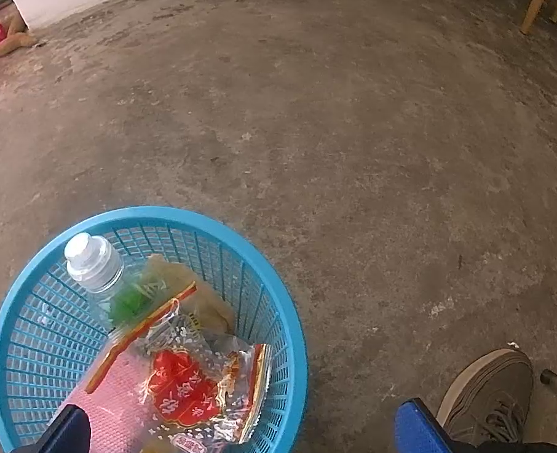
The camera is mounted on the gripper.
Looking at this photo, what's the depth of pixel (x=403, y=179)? 57.1 cm
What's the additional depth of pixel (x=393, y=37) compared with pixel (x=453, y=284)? 24.2 cm
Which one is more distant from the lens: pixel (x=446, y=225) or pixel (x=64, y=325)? Pixel (x=446, y=225)
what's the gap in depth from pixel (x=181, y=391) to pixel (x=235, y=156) 28.9 cm
